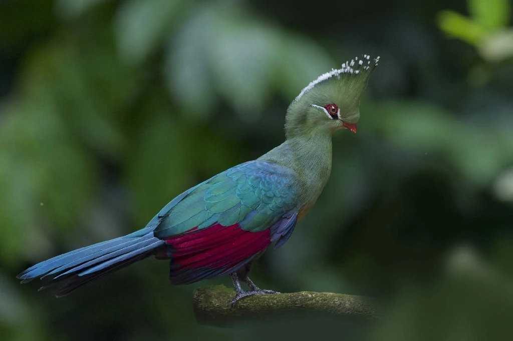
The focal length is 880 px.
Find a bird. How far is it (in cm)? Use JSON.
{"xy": [232, 200], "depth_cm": 93.4}
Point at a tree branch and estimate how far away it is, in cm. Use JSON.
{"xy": [275, 305], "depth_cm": 92.1}
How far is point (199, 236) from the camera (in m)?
0.89
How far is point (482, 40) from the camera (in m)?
1.24
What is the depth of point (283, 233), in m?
0.95
